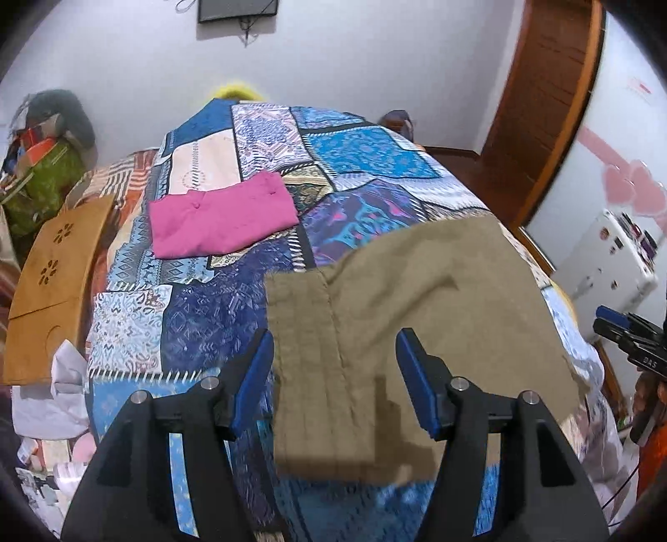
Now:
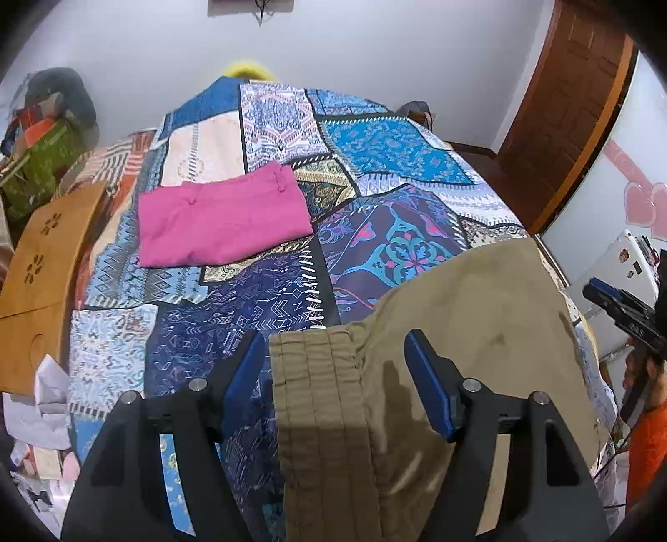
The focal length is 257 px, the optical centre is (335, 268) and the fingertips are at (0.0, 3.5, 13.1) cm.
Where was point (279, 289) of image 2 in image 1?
[272, 260]
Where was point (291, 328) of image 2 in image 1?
[283, 283]
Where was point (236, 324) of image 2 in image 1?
[238, 290]
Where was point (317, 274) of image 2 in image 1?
[301, 248]
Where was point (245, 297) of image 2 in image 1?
[245, 270]
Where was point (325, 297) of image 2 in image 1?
[308, 262]
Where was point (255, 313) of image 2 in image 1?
[254, 278]
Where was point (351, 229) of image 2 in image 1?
[328, 214]
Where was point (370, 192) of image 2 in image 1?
[345, 187]
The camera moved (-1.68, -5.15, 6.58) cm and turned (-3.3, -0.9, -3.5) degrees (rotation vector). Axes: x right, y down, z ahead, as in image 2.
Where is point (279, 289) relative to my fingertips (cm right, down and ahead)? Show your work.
In image 1: (272, 260)
Lens distortion: small
With the camera's turn undone = (272, 260) rotated by (3.3, 0.9, 3.5) degrees = (277, 241)
Disparity in y = 241 - 289 = -48 px
Pixels from centre = 241 - 268 = -27 px
Depth = (focal length * move down - pixels from centre * move ahead) / disparity = (257 * (-5.15) - (-27) * 6.58) / (-48) = (-1323.55 - (-177.66)) / (-48) = -1145.89 / (-48) = 23.9 cm
Right of the camera = (x - centre x) * depth / focal length = (279 - 335) * 23.9 / 257 = -5.2 cm
Down from the camera = (y - centre y) * depth / focal length = (289 - 268) * 23.9 / 257 = 2.0 cm
From the fingertips = (right, down, depth) - fingertips = (-5.2, 2.0, 23.9) - (0.0, 3.5, 13.1) = (-5.2, -1.5, 10.8) cm
Would the fingertips close on that exact spot? no
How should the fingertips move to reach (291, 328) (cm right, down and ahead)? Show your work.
In image 1: (283, 283)
Lens distortion: small
With the camera's turn undone = (283, 283) rotated by (3.3, 0.9, 3.5) degrees = (287, 265)
Disparity in y = 265 - 328 = -63 px
Pixels from centre = 265 - 268 = -3 px
Depth = (focal length * move down - pixels from centre * move ahead) / disparity = (257 * (-5.15) - (-3) * 6.58) / (-63) = (-1323.55 - (-19.74)) / (-63) = -1303.81 / (-63) = 20.7 cm
Right of the camera = (x - centre x) * depth / focal length = (291 - 335) * 20.7 / 257 = -3.5 cm
Down from the camera = (y - centre y) * depth / focal length = (328 - 268) * 20.7 / 257 = 4.8 cm
From the fingertips = (right, down, depth) - fingertips = (-3.5, 4.8, 20.7) - (0.0, 3.5, 13.1) = (-3.5, 1.3, 7.6) cm
Would the fingertips close on that exact spot? no
